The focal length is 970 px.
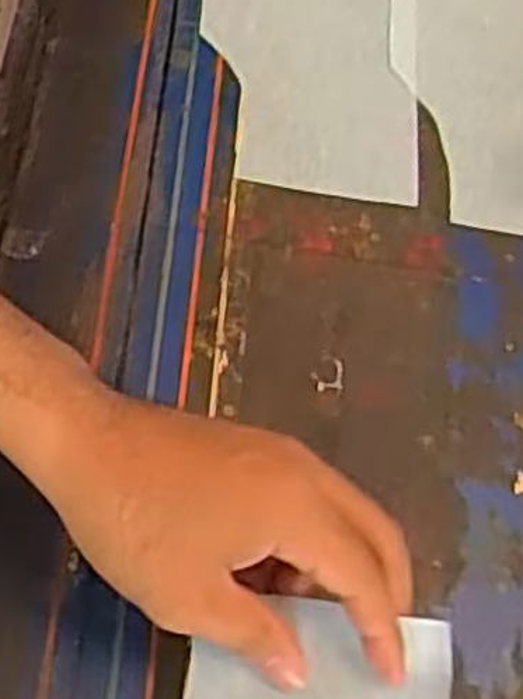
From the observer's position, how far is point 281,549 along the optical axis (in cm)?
36.6

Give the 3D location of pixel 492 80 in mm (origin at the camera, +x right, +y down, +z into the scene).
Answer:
(146, -170, 618)

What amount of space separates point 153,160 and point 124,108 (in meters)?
0.047

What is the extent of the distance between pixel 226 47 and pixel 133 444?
0.314 m

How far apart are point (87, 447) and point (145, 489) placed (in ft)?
0.084

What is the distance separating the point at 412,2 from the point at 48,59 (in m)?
0.241

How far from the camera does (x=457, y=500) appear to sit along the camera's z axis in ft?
1.650

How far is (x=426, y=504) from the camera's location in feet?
1.640

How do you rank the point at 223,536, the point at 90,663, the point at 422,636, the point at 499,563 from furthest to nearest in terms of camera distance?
the point at 499,563 > the point at 90,663 > the point at 422,636 > the point at 223,536

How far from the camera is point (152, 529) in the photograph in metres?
0.356

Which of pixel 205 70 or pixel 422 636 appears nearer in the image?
pixel 422 636

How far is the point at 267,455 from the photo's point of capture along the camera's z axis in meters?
0.374

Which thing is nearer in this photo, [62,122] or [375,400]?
[375,400]

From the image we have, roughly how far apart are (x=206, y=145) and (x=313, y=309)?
119mm

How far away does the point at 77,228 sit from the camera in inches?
20.40

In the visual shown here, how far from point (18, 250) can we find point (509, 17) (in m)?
0.358

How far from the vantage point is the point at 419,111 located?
0.593 metres

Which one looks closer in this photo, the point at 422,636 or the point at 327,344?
the point at 422,636

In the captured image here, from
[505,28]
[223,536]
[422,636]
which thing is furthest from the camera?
[505,28]

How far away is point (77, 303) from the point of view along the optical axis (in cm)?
50.9

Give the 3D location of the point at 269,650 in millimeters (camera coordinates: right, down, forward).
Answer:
(2, 113, 393)

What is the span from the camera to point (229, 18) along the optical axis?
59.5cm

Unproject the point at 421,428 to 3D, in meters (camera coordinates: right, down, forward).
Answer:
(0.079, 0.038, 0.511)
